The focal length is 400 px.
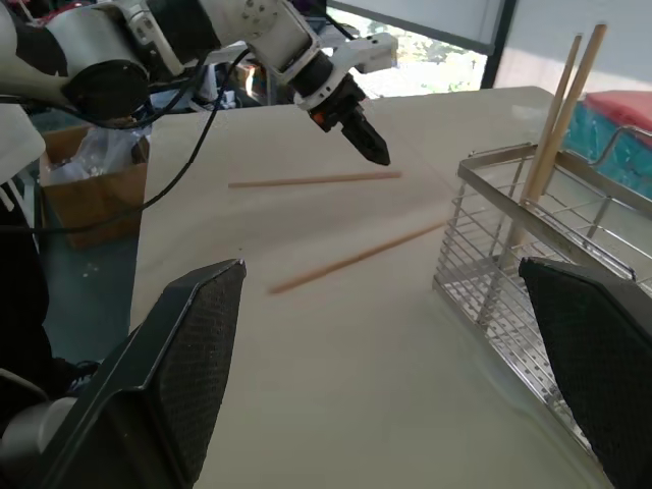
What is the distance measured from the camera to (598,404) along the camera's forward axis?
0.072 metres

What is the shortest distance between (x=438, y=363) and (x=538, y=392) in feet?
0.244

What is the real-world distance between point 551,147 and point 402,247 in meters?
0.181

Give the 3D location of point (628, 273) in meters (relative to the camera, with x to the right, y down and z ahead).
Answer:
(0.171, 0.016, 0.220)

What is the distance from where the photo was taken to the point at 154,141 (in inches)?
24.07

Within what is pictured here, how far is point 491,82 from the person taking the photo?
111.8 cm

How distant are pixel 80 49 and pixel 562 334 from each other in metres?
0.356

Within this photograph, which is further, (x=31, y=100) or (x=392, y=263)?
(x=392, y=263)

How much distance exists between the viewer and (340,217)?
0.476 meters

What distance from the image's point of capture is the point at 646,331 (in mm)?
63

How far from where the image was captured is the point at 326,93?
0.402m

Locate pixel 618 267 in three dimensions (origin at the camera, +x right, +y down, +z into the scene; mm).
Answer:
(170, 13, 226)

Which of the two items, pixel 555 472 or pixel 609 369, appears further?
pixel 555 472

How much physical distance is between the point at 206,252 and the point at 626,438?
40.0 centimetres

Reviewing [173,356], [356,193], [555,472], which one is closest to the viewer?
[173,356]

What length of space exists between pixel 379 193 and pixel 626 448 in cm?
46.4

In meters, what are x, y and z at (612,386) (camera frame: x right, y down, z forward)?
(0.051, 0.025, 0.069)

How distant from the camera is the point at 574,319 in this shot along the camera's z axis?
79 millimetres

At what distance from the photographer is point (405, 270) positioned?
408 mm

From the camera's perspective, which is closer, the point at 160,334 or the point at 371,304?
the point at 160,334

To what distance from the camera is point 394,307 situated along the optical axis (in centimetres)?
37.0

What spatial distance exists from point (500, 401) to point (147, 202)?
417 millimetres

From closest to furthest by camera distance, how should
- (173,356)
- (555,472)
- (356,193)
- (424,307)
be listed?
(173,356), (555,472), (424,307), (356,193)
